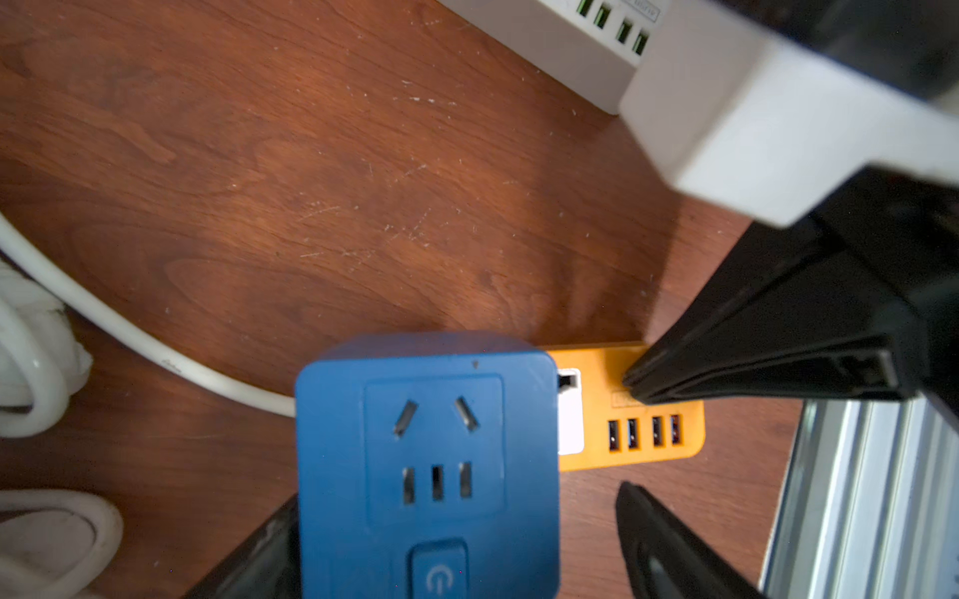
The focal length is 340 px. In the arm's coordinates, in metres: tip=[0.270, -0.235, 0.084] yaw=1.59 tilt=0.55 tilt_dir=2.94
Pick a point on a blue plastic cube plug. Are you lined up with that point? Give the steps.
Blue plastic cube plug: at (428, 467)
Spot straight below the gripper: (473, 495)
Offset right in the image ≈ -0.013 m
Offset up in the image ≈ 0.014 m
Image right, in the arm's axes = (cos(yaw), sin(yaw)) = (cos(1.59), sin(1.59)) = (-0.019, 1.000)
Image up, in the arm's axes = (-sin(yaw), cos(yaw)) = (-1.000, -0.019)
Move = offset right · image right + offset up · image up = -0.013 · (-0.019, 1.000) + 0.014 · (-1.000, -0.019) = (-0.014, -0.013) m
New position = tip + move = (0.270, -0.235) + (-0.014, -0.013) = (0.256, -0.248) m
Distance to move = √((-0.014)² + (-0.013)²) = 0.019 m
Lined up (within 0.02 m)? 0.019 < 0.02, so yes
